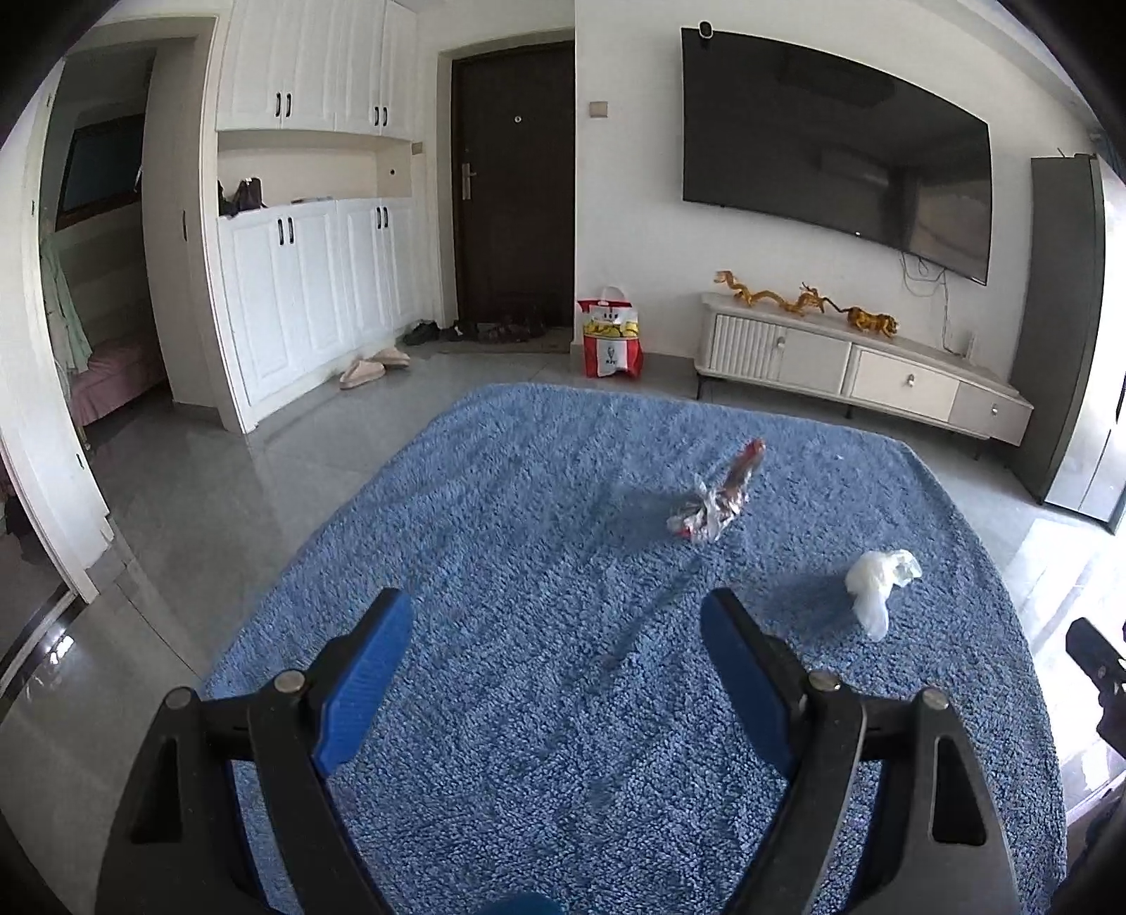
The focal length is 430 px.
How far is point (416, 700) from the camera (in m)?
0.196
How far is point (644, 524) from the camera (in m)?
0.320
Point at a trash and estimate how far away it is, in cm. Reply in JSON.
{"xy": [873, 573], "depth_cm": 21.9}
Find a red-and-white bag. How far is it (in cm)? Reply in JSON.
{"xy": [611, 338], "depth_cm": 174.3}
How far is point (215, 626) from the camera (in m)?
0.757
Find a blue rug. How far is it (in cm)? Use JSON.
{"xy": [557, 741], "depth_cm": 18.0}
